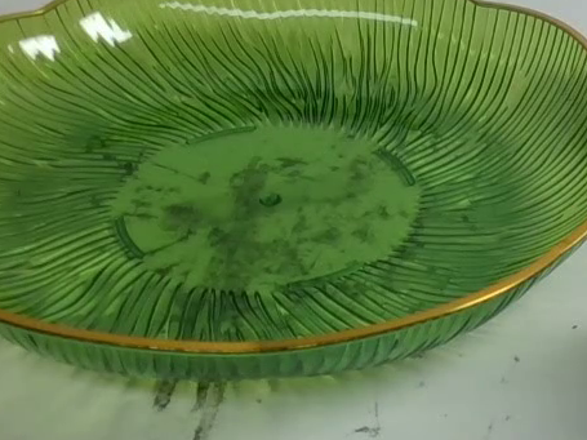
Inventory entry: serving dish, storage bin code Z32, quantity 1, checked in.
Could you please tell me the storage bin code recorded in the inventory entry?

The storage bin code is Z32.

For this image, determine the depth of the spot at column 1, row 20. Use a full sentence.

The spot at column 1, row 20 has a depth from the camera of 17.7 inches.

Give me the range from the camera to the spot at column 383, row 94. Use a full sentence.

The distance from the camera to the spot at column 383, row 94 is 18.2 inches.

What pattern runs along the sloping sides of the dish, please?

Wavy, radiating ridges

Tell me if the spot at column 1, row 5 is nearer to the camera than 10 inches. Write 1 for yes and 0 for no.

0

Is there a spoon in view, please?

No, there isn't.

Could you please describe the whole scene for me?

A translucent green dish with a gold-coloured rim and a ribbed body sits on a white surface. Its flat centre has dark smudges, and the surface beneath it has some dark marks too. The dish is empty.

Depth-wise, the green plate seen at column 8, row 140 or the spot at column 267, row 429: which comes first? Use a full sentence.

Measured from the camera, the closer of the green plate seen at column 8, row 140 and the spot at column 267, row 429 is the spot at column 267, row 429.

